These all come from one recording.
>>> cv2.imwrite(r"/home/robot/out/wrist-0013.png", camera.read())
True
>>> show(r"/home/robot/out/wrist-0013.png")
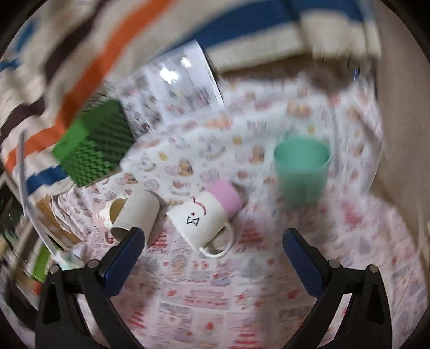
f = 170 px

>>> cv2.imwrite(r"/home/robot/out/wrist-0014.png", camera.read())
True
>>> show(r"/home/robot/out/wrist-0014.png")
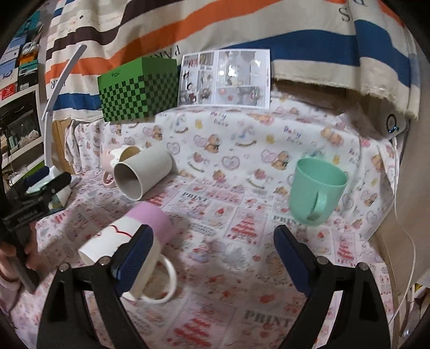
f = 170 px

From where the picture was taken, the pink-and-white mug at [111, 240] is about 5.0 inches away.
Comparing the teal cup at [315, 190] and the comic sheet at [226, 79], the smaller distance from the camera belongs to the teal cup.
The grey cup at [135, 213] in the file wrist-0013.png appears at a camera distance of 11.3 inches.
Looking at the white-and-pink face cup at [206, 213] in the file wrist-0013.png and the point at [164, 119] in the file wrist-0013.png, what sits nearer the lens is the white-and-pink face cup at [206, 213] in the file wrist-0013.png.
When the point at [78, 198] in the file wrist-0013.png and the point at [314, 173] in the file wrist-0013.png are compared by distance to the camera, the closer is the point at [314, 173] in the file wrist-0013.png.
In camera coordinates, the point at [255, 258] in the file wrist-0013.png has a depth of 8.3 inches.
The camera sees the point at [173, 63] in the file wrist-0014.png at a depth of 12.7 inches.
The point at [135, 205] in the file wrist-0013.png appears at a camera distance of 11.8 inches.
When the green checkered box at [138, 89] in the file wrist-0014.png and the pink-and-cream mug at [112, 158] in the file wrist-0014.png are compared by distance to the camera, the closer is the green checkered box.
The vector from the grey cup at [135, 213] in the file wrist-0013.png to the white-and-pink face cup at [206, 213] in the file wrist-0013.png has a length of 5.9 inches.
